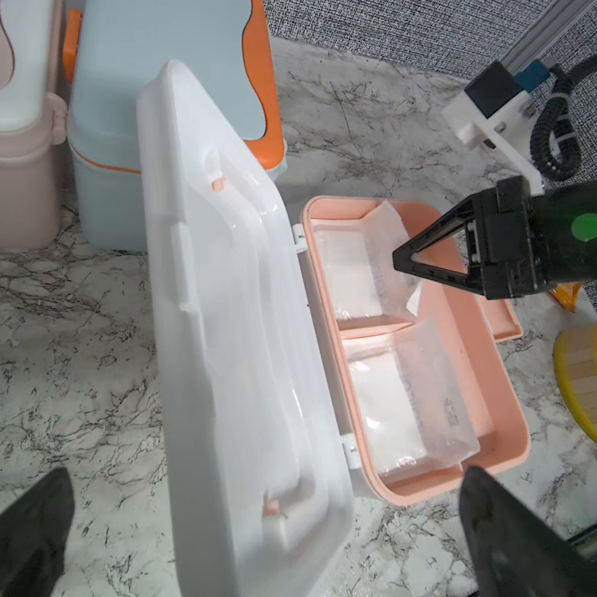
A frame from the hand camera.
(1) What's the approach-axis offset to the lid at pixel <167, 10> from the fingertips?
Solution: 11.3 inches
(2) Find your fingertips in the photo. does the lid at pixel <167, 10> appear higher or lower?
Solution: higher
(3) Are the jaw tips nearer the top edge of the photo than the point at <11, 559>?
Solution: yes
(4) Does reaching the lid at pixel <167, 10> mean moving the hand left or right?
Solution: left
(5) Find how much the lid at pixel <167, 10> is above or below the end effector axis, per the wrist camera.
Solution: up: 4.7 inches
